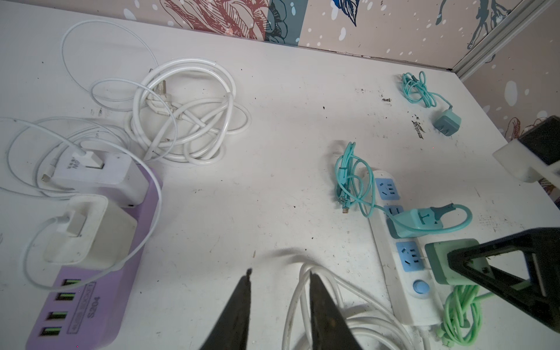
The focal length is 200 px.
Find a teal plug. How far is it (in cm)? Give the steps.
Position in the image: (448, 123)
Edge pixels: (441, 131), (456, 114)
Size in pixels = √((456 - 441)² + (131 - 114)²) = 23 px
Real size ≈ 4.9 cm
Distance = focal length × real size / size in pixels = 200 × 4.9 / 23 = 42.6 cm
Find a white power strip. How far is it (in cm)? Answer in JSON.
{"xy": [417, 308], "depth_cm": 22.9}
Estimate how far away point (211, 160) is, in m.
0.269
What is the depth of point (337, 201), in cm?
30.3
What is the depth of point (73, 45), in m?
0.318
